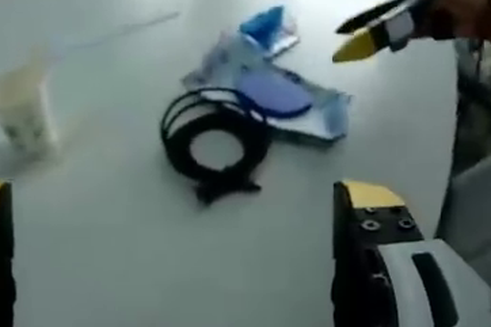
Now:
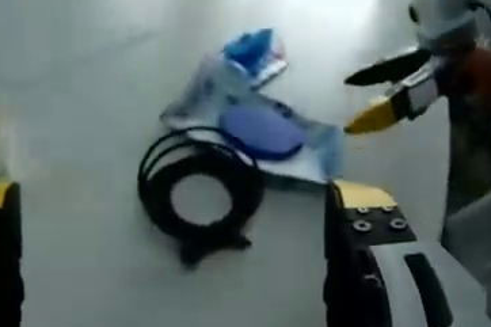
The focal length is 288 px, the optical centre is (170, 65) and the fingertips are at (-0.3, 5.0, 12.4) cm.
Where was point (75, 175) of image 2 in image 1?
[105, 130]
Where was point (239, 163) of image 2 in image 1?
[251, 120]
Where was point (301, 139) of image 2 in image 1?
[309, 101]
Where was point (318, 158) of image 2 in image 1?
[323, 116]
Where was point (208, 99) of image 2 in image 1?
[223, 68]
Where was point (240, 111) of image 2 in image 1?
[253, 78]
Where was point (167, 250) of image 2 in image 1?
[185, 189]
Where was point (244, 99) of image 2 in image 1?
[257, 68]
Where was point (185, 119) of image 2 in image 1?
[203, 84]
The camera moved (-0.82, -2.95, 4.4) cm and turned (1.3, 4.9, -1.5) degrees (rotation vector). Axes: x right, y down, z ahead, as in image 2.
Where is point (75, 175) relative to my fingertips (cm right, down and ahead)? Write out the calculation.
In image 1: (105, 130)
Lens distortion: too large to triangulate
Depth ~ 26.1 cm
Right of the camera ~ -9.4 cm
Down from the camera ~ 11.0 cm
Offset = (right, down, depth) - fingertips = (-9.4, 11.0, 26.1) - (-0.3, 5.0, 12.4) = (-9.1, 6.0, 13.7) cm
Would the fingertips close on that exact spot? no
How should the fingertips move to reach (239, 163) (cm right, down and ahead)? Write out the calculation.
In image 1: (251, 120)
Lens distortion: too large to triangulate
Depth ~ 26.9 cm
Right of the camera ~ 6.9 cm
Down from the camera ~ 9.8 cm
Offset = (right, down, depth) - fingertips = (6.9, 9.8, 26.9) - (-0.3, 5.0, 12.4) = (7.2, 4.8, 14.5) cm
Would the fingertips close on that exact spot? no
